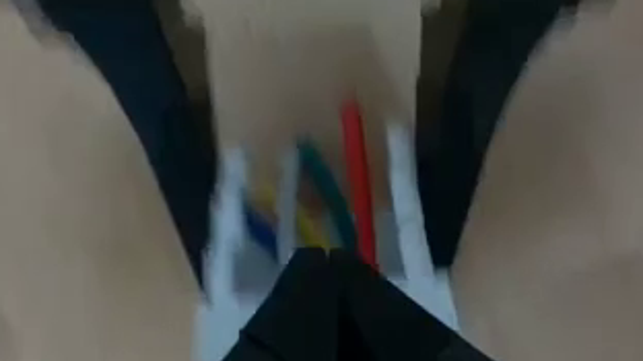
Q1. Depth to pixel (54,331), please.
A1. 17.7 cm.

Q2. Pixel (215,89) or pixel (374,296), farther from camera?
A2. Pixel (215,89).

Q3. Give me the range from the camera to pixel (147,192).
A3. 19.3 cm.

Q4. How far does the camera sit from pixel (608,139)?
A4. 19.3 cm.

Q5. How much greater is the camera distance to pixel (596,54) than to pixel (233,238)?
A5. 5.6 cm.

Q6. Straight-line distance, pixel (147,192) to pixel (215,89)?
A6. 3.9 cm.

